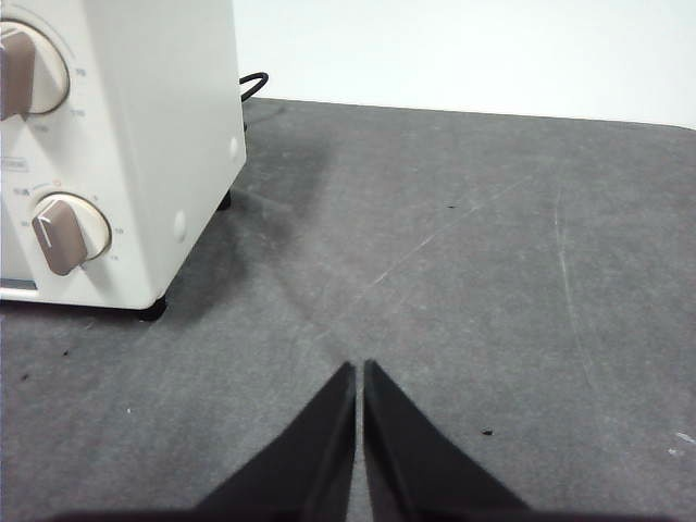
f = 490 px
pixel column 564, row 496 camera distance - 0.222 m
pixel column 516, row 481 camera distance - 0.227 m
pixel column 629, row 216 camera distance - 0.453 m
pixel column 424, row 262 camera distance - 0.373 m
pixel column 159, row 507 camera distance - 0.208 m
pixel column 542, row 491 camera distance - 0.224 m
